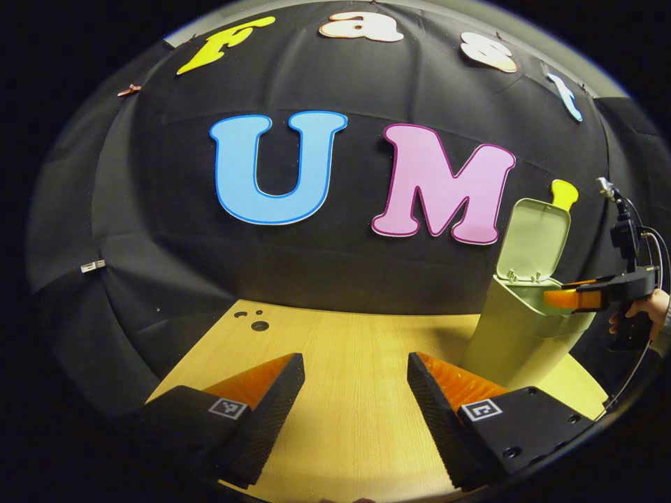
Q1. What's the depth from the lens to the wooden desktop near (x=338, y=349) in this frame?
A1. about 0.521 metres

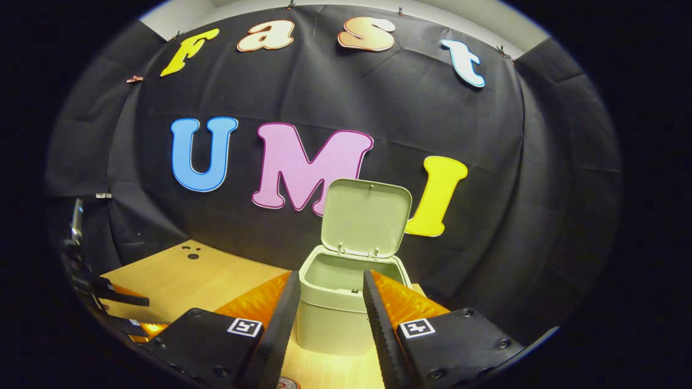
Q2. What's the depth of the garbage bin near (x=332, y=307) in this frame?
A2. about 0.260 metres

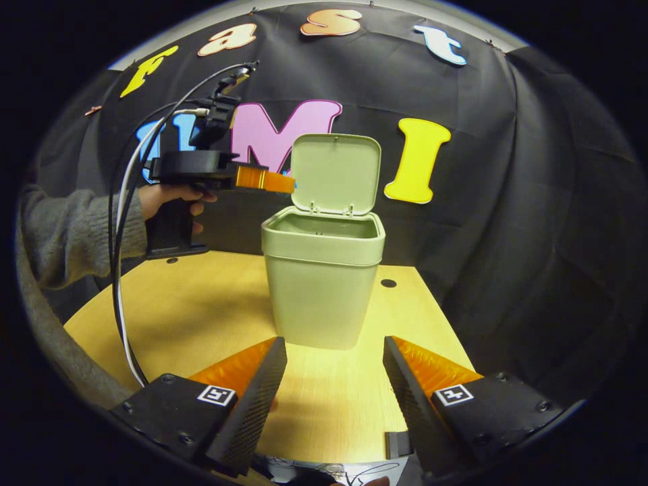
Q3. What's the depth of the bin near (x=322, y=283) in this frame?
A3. about 0.334 metres

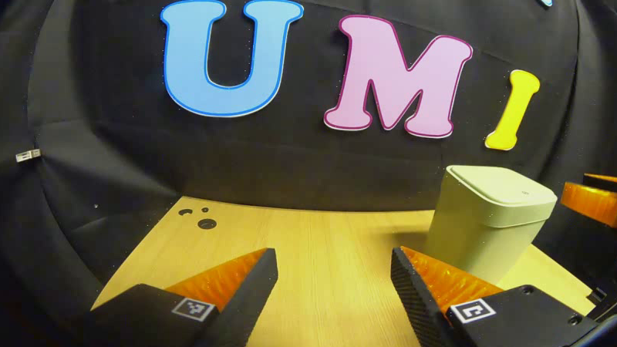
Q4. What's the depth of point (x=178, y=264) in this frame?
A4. about 0.467 metres

